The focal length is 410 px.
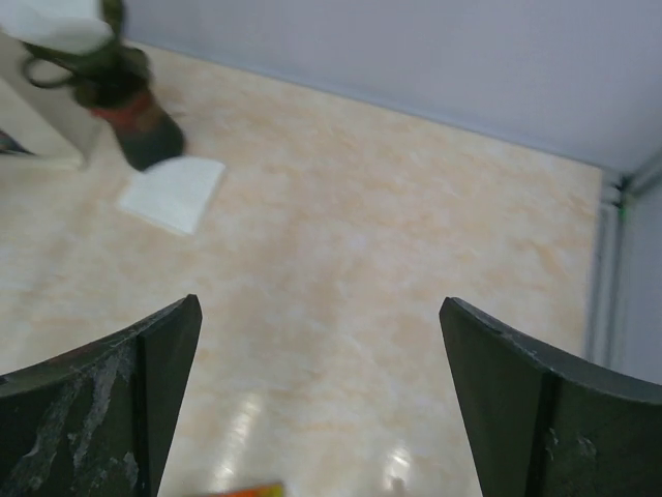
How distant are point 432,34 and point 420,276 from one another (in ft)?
0.990

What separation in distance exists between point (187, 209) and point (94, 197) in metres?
0.137

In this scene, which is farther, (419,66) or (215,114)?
(215,114)

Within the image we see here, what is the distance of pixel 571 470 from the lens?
7.2cm

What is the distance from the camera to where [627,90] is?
47.9cm

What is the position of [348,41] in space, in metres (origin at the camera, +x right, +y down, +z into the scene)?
(0.023, -0.287, 0.552)

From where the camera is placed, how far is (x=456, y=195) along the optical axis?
559 millimetres

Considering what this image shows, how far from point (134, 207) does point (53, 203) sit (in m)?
0.118

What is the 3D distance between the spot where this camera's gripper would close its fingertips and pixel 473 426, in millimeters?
63

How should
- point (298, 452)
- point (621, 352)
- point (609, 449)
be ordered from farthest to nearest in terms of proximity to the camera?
point (621, 352), point (298, 452), point (609, 449)

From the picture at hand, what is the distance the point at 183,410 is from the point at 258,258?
19.9 centimetres

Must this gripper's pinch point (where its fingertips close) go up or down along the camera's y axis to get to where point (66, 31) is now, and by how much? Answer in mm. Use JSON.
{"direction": "up", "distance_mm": 220}

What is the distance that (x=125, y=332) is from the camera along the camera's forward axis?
105 mm

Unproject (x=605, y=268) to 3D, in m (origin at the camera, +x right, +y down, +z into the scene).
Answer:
(0.359, 0.022, 0.524)

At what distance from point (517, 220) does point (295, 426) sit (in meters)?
0.387

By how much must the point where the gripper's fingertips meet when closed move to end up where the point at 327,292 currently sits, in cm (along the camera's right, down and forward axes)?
(-0.1, 3.0, 35.9)

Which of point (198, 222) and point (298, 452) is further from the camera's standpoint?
point (198, 222)

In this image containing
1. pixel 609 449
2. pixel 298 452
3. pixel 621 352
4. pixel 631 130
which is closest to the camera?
pixel 609 449

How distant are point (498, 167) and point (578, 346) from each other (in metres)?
0.259

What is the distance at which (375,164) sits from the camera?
578 millimetres

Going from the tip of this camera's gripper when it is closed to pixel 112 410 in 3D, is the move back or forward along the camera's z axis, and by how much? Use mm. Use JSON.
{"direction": "back", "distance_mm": 62}

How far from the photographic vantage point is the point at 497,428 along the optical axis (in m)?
0.102

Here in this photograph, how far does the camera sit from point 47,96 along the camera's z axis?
0.509 metres

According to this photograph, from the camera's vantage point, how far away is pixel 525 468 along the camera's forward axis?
0.088 metres

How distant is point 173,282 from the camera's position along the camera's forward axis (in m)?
0.514

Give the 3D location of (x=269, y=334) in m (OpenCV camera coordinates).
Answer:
(-0.074, 0.100, 0.489)

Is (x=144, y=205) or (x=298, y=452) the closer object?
(x=298, y=452)
